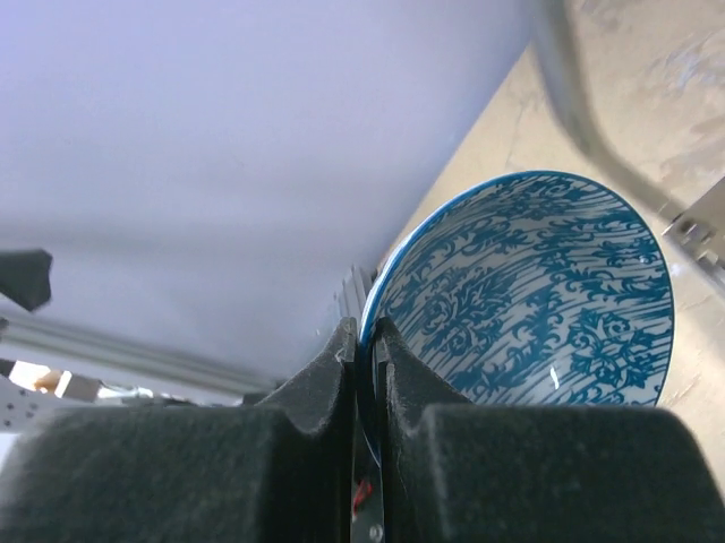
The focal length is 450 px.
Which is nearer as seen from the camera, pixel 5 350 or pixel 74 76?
pixel 74 76

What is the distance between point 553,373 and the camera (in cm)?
17.8

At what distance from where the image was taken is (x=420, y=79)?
1.752ft

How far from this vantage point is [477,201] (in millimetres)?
160

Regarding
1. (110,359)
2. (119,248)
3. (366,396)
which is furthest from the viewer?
(110,359)

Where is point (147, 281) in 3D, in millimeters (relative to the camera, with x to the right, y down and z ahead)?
(-325, 5, 645)

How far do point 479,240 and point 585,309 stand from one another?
51 mm

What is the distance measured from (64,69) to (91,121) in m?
0.057

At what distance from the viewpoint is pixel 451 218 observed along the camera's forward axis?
0.535 ft

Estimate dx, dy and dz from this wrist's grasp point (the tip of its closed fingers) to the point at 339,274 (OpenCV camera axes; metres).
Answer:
(-0.046, -0.021, 0.535)

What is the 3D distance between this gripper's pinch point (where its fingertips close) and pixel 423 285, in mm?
32

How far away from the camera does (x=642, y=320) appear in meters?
0.165

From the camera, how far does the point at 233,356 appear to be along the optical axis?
752 millimetres

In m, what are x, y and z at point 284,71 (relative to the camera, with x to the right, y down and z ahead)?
(-0.098, -0.238, 0.511)

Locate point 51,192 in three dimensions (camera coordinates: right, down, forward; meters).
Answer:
(-0.401, -0.107, 0.552)

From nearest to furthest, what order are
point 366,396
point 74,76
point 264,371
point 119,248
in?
point 366,396, point 74,76, point 119,248, point 264,371

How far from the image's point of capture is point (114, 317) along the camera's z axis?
2.215ft

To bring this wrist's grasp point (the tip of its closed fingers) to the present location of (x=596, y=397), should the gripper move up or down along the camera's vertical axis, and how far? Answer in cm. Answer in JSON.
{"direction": "down", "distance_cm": 3.0}

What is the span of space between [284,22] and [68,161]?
310mm

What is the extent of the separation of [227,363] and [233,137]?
0.393 m

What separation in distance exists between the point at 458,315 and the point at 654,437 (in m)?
0.146

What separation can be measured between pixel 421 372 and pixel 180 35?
521 millimetres

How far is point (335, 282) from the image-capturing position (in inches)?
27.20

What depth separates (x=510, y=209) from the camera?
0.166m

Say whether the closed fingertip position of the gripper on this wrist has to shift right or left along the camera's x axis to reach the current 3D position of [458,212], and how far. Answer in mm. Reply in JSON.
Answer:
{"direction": "right", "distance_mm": 33}

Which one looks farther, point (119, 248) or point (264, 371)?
point (264, 371)
